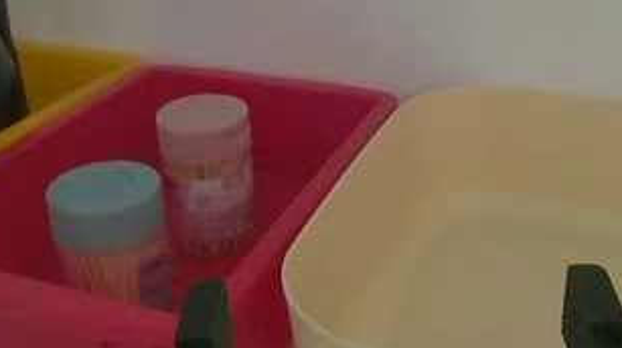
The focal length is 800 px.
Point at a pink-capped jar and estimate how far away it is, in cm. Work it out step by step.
Pixel: (201, 128)
Edge pixels: (200, 97), (216, 254)
Size in the image = √((216 - 200)² + (254 - 97)²) = 158 px
Real size ≈ 8.5 cm
Distance from the camera = focal length × real size / size in the image = 800 × 8.5 / 158 = 43.0 cm
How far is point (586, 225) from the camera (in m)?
0.456
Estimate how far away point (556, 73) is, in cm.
45.7
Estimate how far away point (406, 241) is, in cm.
44.4
